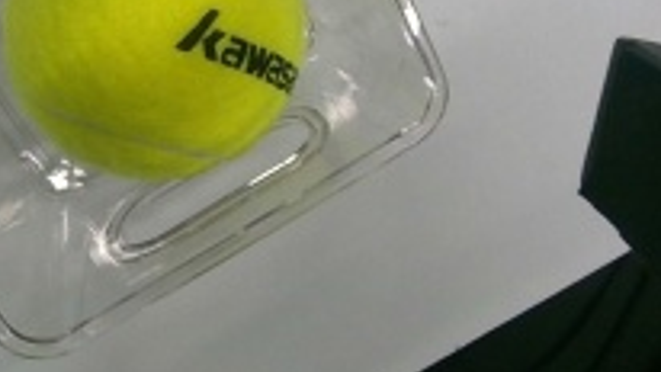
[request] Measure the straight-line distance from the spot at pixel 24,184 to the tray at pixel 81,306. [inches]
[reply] They're about 1.7 in apart.
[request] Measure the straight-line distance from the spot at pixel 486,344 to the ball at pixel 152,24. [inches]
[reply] They're about 9.6 in apart.
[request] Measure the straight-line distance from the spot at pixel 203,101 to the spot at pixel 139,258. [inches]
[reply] They're about 3.6 in apart.
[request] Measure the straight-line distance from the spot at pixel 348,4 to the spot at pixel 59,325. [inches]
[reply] They're about 5.1 in apart.
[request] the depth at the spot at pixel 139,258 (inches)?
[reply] I'd say 8.3 in.
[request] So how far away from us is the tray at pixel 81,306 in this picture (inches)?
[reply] 8.3 in.
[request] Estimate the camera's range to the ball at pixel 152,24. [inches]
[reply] 4.8 in, roughly.
